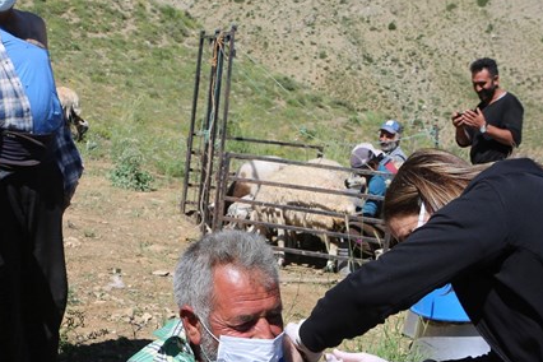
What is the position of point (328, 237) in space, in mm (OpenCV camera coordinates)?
(494, 505, 7825)

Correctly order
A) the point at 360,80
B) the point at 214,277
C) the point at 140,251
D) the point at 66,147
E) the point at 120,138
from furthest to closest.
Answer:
the point at 360,80, the point at 120,138, the point at 140,251, the point at 66,147, the point at 214,277

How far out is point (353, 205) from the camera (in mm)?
7839

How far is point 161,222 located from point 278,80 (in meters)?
17.3

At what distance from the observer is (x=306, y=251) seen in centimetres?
728

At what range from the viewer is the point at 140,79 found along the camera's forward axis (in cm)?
2001

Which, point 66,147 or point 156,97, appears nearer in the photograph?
point 66,147

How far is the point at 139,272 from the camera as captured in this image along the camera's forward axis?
607 cm

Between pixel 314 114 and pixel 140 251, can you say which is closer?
pixel 140 251

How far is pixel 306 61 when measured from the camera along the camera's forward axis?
34.7m

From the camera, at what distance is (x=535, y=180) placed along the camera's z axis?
195 cm

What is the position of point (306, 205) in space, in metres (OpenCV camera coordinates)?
(0.30, 0.22, 7.76)

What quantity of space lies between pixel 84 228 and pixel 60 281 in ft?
11.5

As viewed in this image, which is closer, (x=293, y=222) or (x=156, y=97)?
(x=293, y=222)

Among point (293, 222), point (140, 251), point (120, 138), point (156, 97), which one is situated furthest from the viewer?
point (156, 97)

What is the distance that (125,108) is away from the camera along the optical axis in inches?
659

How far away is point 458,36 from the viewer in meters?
40.6

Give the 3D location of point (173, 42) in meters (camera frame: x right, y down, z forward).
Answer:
(-2.68, -3.77, 23.91)

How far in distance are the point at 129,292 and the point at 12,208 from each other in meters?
2.27

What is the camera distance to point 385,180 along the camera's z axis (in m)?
7.78

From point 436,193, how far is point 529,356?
0.41 m

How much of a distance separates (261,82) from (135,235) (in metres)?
16.7

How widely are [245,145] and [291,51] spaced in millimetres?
19735
